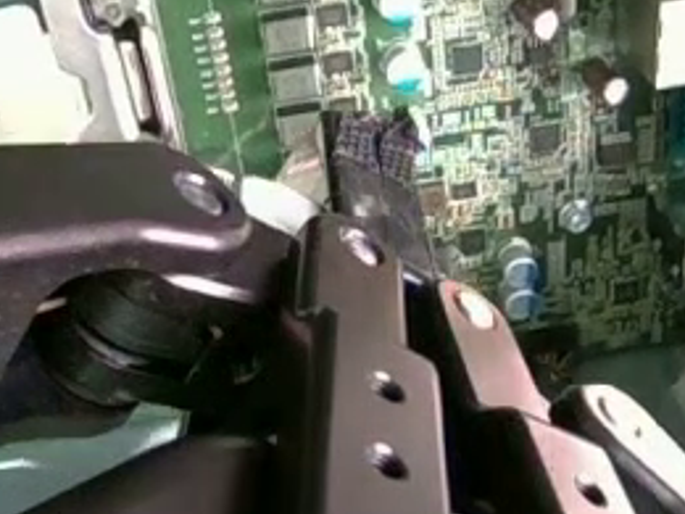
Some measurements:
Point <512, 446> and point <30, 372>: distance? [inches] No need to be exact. 2
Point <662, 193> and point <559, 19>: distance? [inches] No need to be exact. 2
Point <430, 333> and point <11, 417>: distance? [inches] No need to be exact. 2
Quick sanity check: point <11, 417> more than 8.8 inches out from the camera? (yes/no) no
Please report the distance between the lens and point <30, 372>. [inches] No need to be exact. 4
